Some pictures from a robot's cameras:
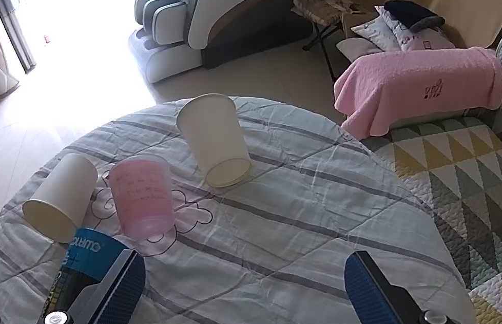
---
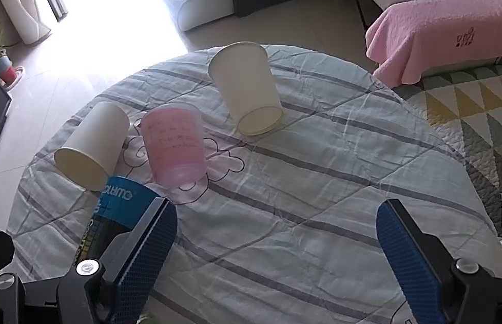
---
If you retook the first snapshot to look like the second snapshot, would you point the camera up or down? down
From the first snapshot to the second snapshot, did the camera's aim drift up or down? down
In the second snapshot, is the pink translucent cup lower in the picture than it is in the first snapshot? no
